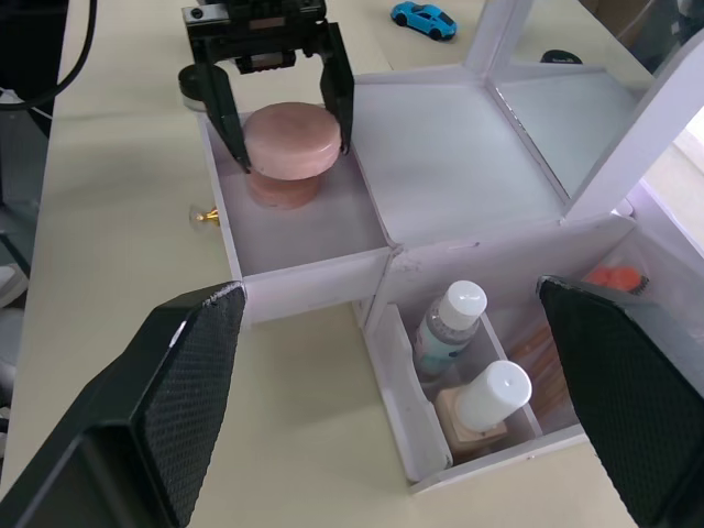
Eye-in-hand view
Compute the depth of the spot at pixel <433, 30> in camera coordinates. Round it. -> approximately 61 cm
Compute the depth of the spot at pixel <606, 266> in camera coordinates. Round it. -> approximately 31 cm
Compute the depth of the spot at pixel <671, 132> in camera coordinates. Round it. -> approximately 21 cm
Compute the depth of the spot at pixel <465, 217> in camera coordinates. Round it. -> approximately 26 cm
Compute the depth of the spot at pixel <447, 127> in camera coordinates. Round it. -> approximately 32 cm
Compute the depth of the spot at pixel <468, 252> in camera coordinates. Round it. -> approximately 26 cm
